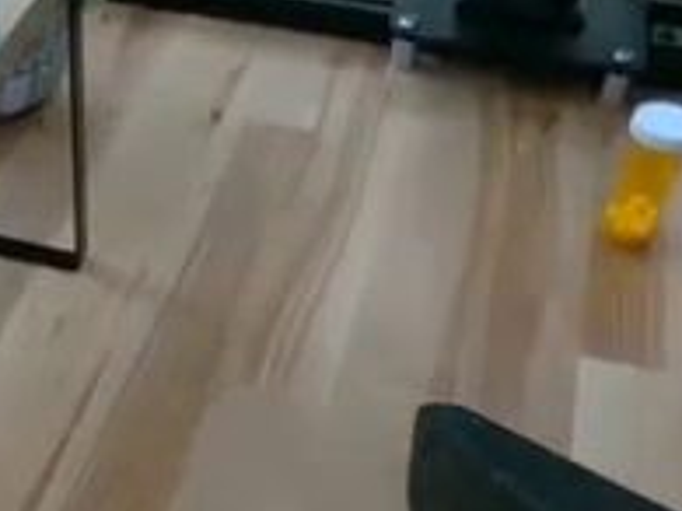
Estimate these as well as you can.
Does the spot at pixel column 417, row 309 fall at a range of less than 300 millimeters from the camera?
No

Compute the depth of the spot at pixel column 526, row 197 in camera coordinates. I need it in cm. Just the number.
54.9

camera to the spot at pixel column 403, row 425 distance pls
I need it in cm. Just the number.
43.9

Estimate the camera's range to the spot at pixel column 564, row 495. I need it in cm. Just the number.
9.0

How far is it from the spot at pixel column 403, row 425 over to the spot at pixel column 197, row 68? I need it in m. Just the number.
0.253

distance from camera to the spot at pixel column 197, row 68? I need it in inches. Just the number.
23.8

